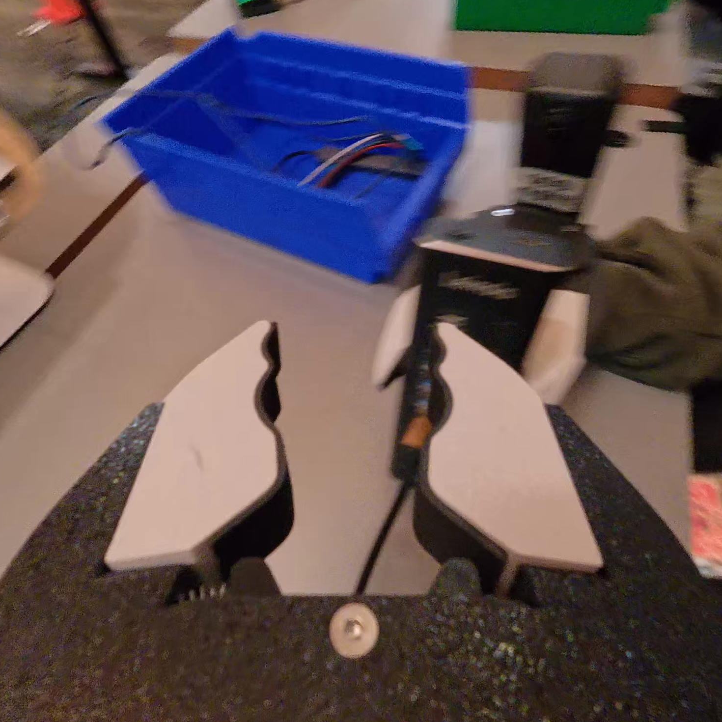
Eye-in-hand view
1. Depth reading at the surface at <523, 166>?
(A) 0.219 metres (B) 0.454 metres
(A)
2. Who is nearer to the camera, the surface at <696, 387> or the surface at <593, 411>?
(A) the surface at <593, 411> (B) the surface at <696, 387>
(A)
3. What depth does the camera see the surface at <570, 326> at?
(A) 0.199 metres (B) 0.296 metres (C) 0.090 metres (D) 0.134 metres
(A)
4. Estimate the camera's range to the surface at <610, 321>.
(A) 0.089 metres (B) 0.050 metres (C) 0.158 metres (D) 0.282 metres
(D)
5. Identify the one closer to the camera: the surface at <510, 232> or the surface at <270, 126>.
(A) the surface at <270, 126> (B) the surface at <510, 232>
(B)
6. How far does the surface at <610, 321> sit from the surface at <270, 126>?
(A) 0.248 metres (B) 0.468 metres
(B)
7. For the log: distance between the surface at <510, 232> and the surface at <696, 387>?
(A) 0.607 metres (B) 1.130 metres (C) 0.175 metres (D) 0.326 metres
(D)
8. Not the pixel distance, the real one: how far is the surface at <593, 411> from the surface at <523, 166>?
(A) 0.189 metres (B) 0.100 metres (C) 0.674 metres (D) 0.357 metres
(A)
